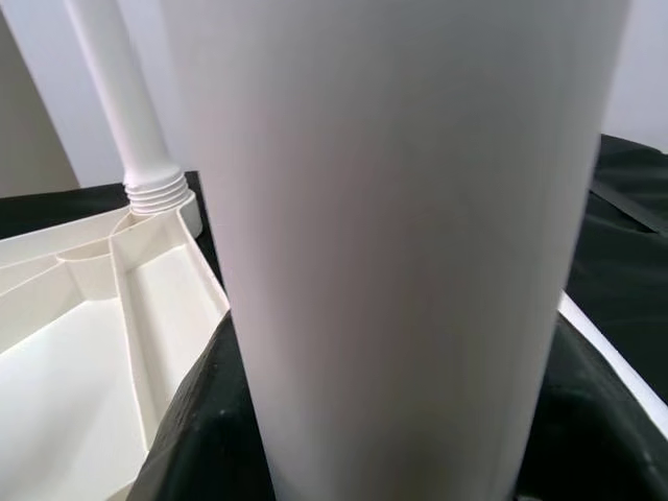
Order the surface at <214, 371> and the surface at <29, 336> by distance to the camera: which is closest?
The surface at <214, 371>.
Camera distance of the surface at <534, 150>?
Approx. 46 millimetres.
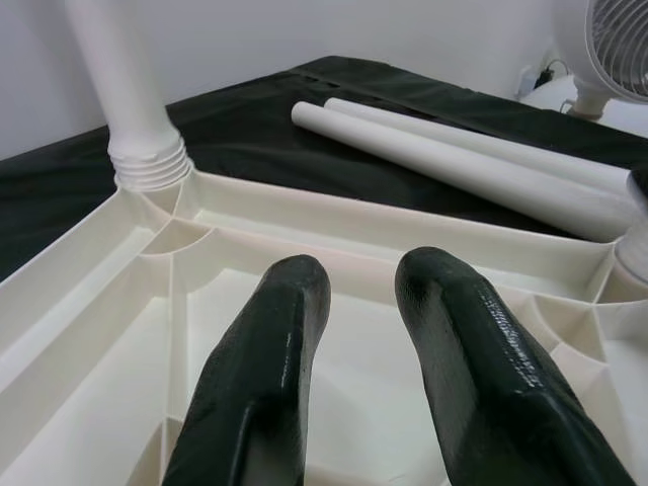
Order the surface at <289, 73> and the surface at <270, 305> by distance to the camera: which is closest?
The surface at <270, 305>.
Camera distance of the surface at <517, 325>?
Approx. 66 millimetres.
